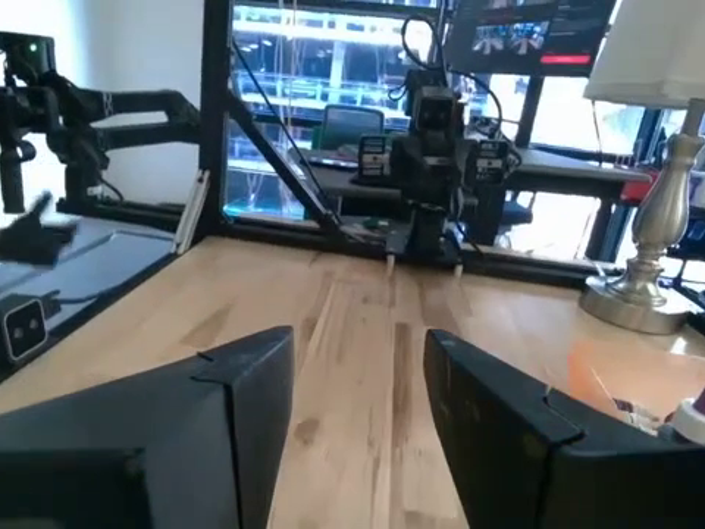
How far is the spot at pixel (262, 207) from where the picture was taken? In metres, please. Estimated at 0.838 m.
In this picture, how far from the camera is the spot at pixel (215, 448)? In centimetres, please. 6.0 cm or so.
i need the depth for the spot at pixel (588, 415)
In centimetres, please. It's roughly 6.8 cm from the lens.
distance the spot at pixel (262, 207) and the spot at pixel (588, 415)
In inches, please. ~31.6 in
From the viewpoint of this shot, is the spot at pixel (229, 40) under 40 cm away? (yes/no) no
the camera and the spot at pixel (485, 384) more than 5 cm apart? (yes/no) yes
